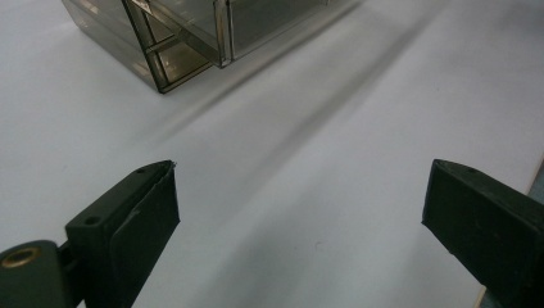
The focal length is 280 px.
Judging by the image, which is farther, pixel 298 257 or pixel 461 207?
pixel 298 257

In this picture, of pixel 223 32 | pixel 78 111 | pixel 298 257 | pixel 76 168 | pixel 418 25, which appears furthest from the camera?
pixel 418 25

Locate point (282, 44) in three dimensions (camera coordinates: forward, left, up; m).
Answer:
(0.247, -0.010, 0.098)

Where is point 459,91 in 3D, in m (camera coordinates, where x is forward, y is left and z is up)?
(0.220, -0.149, 0.050)

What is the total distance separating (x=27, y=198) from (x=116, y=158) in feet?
0.167

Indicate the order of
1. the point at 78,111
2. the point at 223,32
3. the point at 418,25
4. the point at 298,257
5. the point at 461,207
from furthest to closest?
the point at 418,25
the point at 78,111
the point at 298,257
the point at 223,32
the point at 461,207

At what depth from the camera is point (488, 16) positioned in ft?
0.928

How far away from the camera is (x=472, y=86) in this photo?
0.223m

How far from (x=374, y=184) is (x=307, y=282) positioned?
7.2 centimetres

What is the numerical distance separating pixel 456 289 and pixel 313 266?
0.073m

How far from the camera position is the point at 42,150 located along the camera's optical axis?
17.9 centimetres

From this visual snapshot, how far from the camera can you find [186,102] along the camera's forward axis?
0.675 feet

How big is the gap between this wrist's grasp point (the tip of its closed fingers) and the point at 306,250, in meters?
0.057

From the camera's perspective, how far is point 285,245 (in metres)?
0.150

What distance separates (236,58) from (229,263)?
0.336 ft

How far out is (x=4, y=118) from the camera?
19.2 centimetres

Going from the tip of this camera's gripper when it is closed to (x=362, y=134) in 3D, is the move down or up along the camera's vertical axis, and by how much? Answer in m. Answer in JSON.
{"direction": "up", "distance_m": 0.021}

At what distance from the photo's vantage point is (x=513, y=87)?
22.4 centimetres

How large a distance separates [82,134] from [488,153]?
0.901ft

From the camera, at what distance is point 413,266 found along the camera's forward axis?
0.478 ft

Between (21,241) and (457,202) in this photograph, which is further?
(21,241)

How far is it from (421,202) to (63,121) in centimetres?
24.2

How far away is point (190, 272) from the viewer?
0.141m

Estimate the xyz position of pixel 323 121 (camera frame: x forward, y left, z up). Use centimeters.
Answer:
(19.9, -3.7, 2.3)

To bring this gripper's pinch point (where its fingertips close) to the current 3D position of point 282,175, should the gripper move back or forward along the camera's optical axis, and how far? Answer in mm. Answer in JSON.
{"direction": "forward", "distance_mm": 60}

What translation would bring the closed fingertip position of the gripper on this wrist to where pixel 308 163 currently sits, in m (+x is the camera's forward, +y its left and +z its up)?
(0.066, -0.014, 0.001)

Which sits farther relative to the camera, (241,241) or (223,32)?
(241,241)
